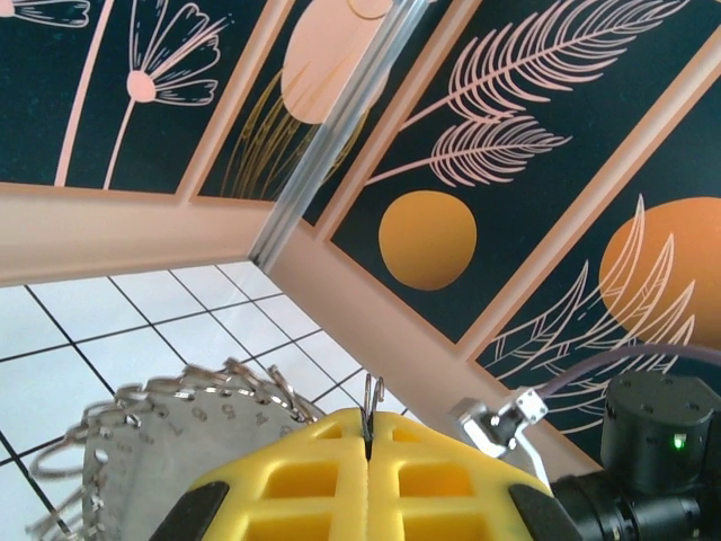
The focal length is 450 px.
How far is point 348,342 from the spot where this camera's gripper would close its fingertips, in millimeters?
781

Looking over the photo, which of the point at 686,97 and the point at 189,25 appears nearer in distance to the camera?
the point at 189,25

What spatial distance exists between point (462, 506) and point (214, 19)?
0.58 m

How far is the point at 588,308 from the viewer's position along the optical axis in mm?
692

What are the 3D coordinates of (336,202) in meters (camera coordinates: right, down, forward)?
(-0.042, -0.136, 0.857)

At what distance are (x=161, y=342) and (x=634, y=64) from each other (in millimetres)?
748

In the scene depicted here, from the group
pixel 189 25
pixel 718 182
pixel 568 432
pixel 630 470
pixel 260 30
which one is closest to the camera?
pixel 630 470

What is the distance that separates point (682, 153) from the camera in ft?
2.03

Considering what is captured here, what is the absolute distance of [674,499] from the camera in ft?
0.95

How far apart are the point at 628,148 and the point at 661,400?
19.15 inches

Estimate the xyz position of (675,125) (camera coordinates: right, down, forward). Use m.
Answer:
(0.444, -0.206, 0.618)

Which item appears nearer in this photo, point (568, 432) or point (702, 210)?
point (702, 210)

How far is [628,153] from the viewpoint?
645 millimetres

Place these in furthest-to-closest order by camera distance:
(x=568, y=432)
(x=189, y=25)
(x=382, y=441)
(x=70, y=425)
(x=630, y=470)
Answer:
(x=568, y=432) → (x=189, y=25) → (x=70, y=425) → (x=630, y=470) → (x=382, y=441)

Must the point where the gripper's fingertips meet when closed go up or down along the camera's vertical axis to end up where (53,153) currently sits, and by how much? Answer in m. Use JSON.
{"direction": "up", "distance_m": 0.159}

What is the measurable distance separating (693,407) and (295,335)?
1.812ft

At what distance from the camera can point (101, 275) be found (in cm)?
59.1

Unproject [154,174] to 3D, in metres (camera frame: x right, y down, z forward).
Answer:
(-0.268, -0.130, 0.584)

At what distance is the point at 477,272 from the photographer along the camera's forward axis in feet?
2.49

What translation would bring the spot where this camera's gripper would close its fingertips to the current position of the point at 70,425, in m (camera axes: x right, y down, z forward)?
(-0.262, 0.104, 0.306)

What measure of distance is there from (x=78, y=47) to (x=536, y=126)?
0.61 meters

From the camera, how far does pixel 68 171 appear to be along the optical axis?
48.6 cm

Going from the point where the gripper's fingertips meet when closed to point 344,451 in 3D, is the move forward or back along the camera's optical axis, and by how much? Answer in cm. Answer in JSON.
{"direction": "back", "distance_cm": 2.1}

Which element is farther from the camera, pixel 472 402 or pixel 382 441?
pixel 472 402

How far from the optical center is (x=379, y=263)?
32.82 inches

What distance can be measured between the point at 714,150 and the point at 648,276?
0.620 ft

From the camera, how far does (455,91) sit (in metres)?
0.74
